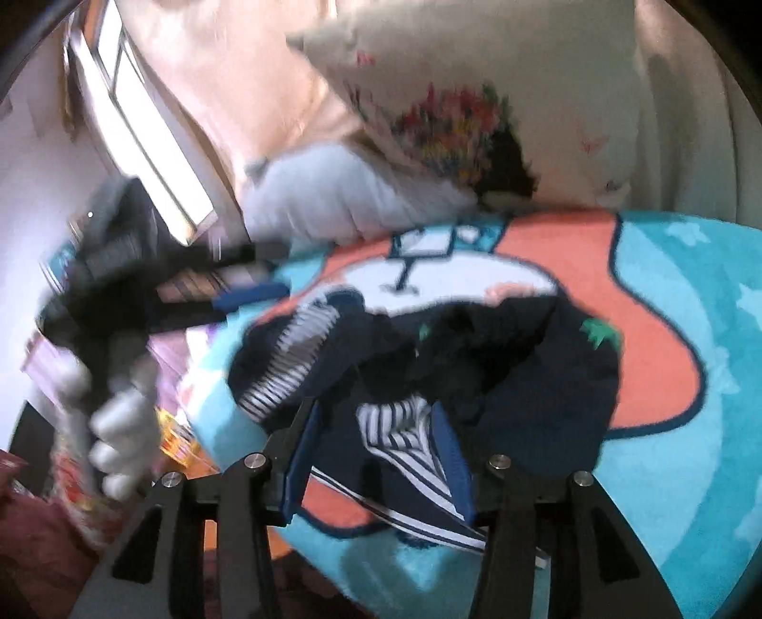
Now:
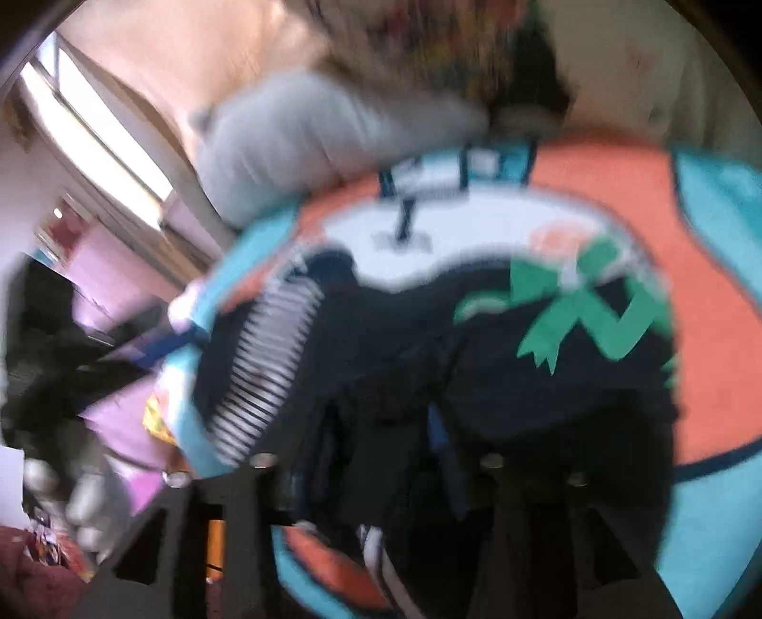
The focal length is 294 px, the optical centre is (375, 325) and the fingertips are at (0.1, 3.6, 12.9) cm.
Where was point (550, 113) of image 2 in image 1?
[520, 197]
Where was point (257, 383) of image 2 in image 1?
[284, 369]
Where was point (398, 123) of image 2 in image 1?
[409, 198]
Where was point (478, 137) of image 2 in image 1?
[467, 215]
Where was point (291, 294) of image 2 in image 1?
[316, 313]
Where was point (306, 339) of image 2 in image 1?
[325, 342]
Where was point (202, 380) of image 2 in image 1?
[240, 364]
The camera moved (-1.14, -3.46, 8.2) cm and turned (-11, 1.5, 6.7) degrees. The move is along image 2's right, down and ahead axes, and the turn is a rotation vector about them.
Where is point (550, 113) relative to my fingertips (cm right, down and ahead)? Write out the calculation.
In image 1: (520, 197)
Lens distortion: too large to triangulate
Estimated depth ≈ 15.8 cm
Right of the camera ≈ 14.2 cm
Down from the camera ≈ -17.2 cm
Offset = (right, down, depth) - fingertips = (14.2, -17.2, 15.8) - (0.1, 3.6, 12.9) = (14.1, -20.8, 2.9) cm
Between the fingers? no
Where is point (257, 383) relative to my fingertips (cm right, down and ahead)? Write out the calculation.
In image 1: (284, 369)
Lens distortion: small
Without the rotation = (284, 369) rotated by (11, -1.5, -6.7) degrees = (279, 323)
Parallax in y = 323 - 383 = -60 px
Pixels from centre = 323 - 325 = -2 px
Depth = (focal length * move down - pixels from centre * move ahead) / parallax = (294 * (-3.46) - (-2) * 8.2) / (-60) = (-1017.24 - (-16.4)) / (-60) = -1000.84 / (-60) = 16.7 cm
Right of the camera ≈ -7.2 cm
Down from the camera ≈ 3.5 cm
Offset = (right, down, depth) - fingertips = (-7.2, 3.5, 16.7) - (0.1, 3.6, 12.9) = (-7.3, -0.1, 3.8) cm
Between the fingers? no
